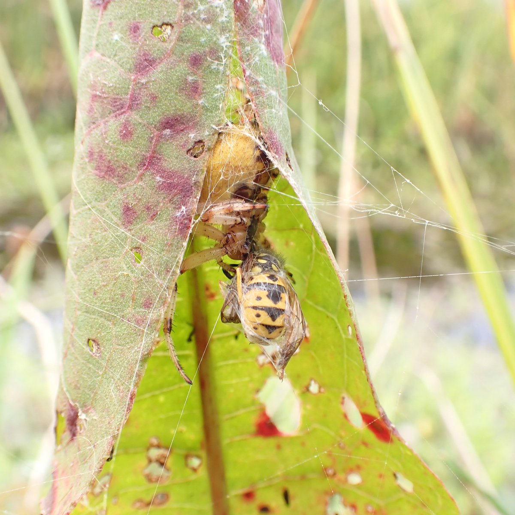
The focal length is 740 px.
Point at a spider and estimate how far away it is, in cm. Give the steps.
Pixel: (229, 209)
Edges: (175, 368), (255, 126)
Apparent size = √((255 - 175)² + (368 - 126)²) = 255 px
Real size ≈ 2.4 cm
Depth = focal length · real size / apparent size = 740 · 2.4 / 255 = 7.0 cm
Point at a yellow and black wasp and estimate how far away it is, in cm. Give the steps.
Pixel: (265, 306)
Edges: (245, 255), (283, 375)
Apparent size = √((283 - 245)² + (375 - 255)²) = 126 px
Real size ≈ 1.1 cm
Depth = focal length · real size / apparent size = 740 · 1.1 / 126 = 6.5 cm
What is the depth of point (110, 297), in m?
0.058
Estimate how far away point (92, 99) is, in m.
0.059
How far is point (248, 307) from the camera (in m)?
0.066
